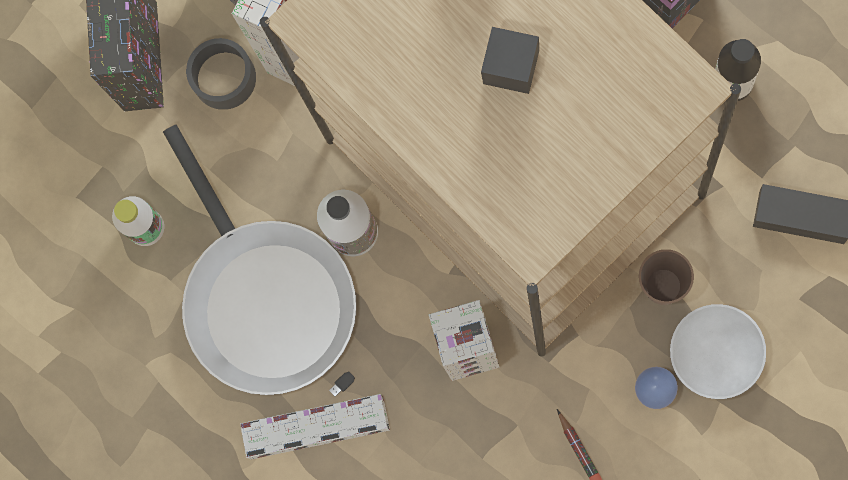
Input: Is the distance from the camera to the cube at (510,60) smaller than the distance from the camera to the ball at (656,387)? (yes/no)
Output: yes
Input: I'd like to know the distance between the plug at (342,383) and the pan at (263,298). Measure in meters.
Output: about 0.16 metres
Input: Next, the distance between the cube at (510,60) and the ball at (656,387). Measure in meters.
Output: about 0.68 metres
Input: Estimate the distance from the camera to the surface at (197,309). Measure in meters.
Output: about 2.70 metres
Input: Please tell me the depth of the plug at (342,383) as seen from the camera. Measure in meters.
Output: about 2.68 metres
